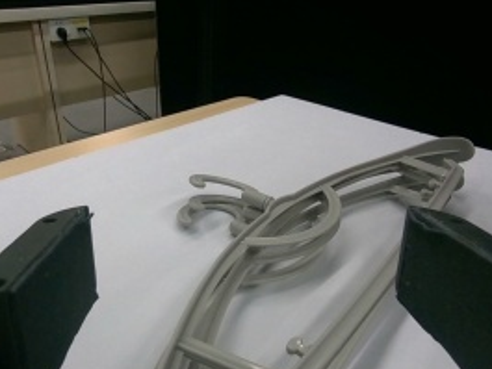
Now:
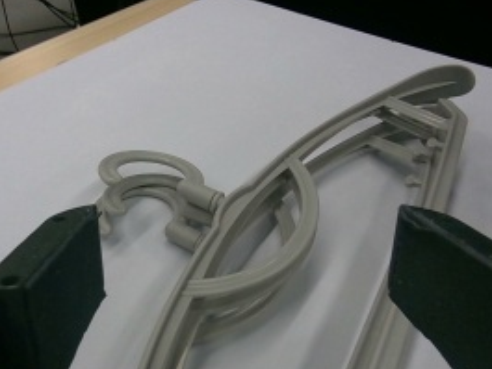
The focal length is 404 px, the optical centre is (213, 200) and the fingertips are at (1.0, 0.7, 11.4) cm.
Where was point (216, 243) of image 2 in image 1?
[266, 222]
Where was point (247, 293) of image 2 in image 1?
[285, 252]
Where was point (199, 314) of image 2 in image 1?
[250, 262]
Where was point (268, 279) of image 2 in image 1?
[300, 243]
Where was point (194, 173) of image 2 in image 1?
[252, 189]
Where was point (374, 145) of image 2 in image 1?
[393, 190]
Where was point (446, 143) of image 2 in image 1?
[443, 183]
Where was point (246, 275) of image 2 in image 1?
[284, 238]
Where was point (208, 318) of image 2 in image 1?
[256, 266]
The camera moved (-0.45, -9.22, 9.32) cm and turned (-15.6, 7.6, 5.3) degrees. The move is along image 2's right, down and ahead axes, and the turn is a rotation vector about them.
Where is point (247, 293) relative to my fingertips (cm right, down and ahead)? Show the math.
In image 1: (285, 252)
Lens distortion: small
Without the rotation = (285, 252) rotated by (15.6, -7.6, -5.3) degrees = (230, 137)
Shift in y = 137 - 293 = -156 px
Pixels from centre = 137 - 200 = -63 px
Depth = (focal length × move down - pixels from centre × move ahead) / shift = (404 × (-9.22) - (-63) × 9.32) / (-156) = (-3724.88 - (-587.16)) / (-156) = -3137.72 / (-156) = 20.1 cm
Right of the camera = (x - centre x) × depth / focal length = (247 - 213) × 20.1 / 404 = 1.7 cm
Down from the camera = (y - centre y) × depth / focal length = (293 - 200) × 20.1 / 404 = 4.6 cm
From the fingertips = (right, down, depth) - fingertips = (1.7, 4.6, 20.1) - (1.0, 0.7, 11.4) = (0.7, 3.9, 8.7) cm
Would closing now pinch that exact spot? no
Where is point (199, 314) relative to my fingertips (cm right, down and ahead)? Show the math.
In image 1: (250, 262)
Lens distortion: small
Without the rotation = (250, 262) rotated by (15.6, -7.6, -5.3) degrees = (196, 150)
Shift in y = 150 - 314 = -164 px
Pixels from centre = 150 - 200 = -50 px
Depth = (focal length × move down - pixels from centre × move ahead) / shift = (404 × (-9.22) - (-50) × 9.32) / (-164) = (-3724.88 - (-466)) / (-164) = -3258.88 / (-164) = 19.9 cm
Right of the camera = (x - centre x) × depth / focal length = (199 - 213) × 19.9 / 404 = -0.7 cm
Down from the camera = (y - centre y) × depth / focal length = (314 - 200) × 19.9 / 404 = 5.6 cm
From the fingertips = (right, down, depth) - fingertips = (-0.7, 5.6, 19.9) - (1.0, 0.7, 11.4) = (-1.7, 4.9, 8.5) cm
Would closing now pinch that exact spot? no
